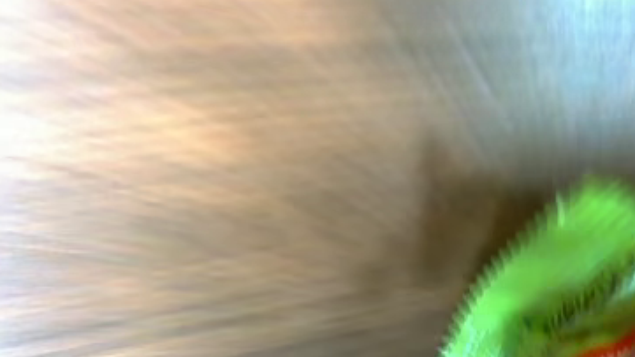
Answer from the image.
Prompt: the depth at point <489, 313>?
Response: 111 mm

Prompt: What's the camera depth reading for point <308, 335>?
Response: 107 mm

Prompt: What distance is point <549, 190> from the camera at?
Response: 106 mm

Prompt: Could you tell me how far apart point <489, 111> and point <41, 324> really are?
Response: 81 mm

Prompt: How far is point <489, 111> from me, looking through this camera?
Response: 97 mm

